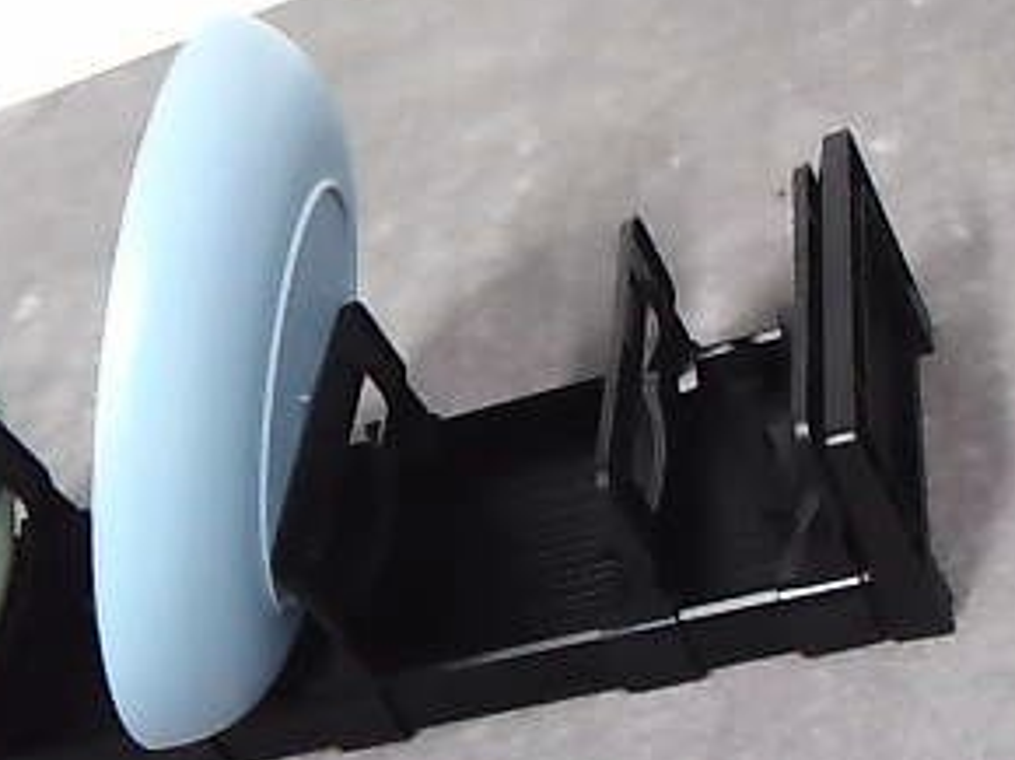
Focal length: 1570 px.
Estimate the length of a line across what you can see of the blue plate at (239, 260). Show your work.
Actual size ≈ 18.1 cm
Edge pixels: (161, 743), (273, 30)
Apparent size = √((273 − 161)² + (743 − 30)²) = 722 px
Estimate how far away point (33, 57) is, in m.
0.86
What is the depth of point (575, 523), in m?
0.47
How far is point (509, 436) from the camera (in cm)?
50.6
